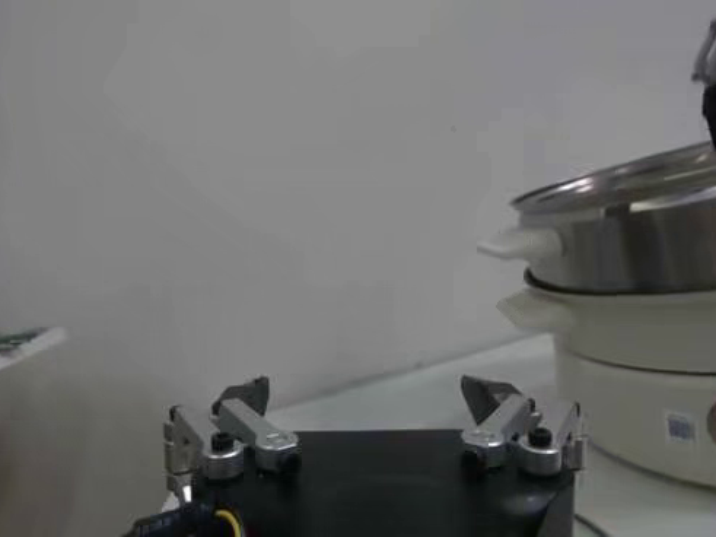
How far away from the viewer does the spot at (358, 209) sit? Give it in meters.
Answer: 0.700 meters
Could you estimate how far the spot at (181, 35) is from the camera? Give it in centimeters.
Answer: 66.8 centimeters
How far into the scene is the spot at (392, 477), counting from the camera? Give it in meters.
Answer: 0.149 meters
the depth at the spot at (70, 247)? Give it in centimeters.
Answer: 70.2 centimeters
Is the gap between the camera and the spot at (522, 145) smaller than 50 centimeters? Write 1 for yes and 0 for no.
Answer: 0
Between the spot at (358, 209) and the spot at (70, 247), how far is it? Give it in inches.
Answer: 17.1 inches
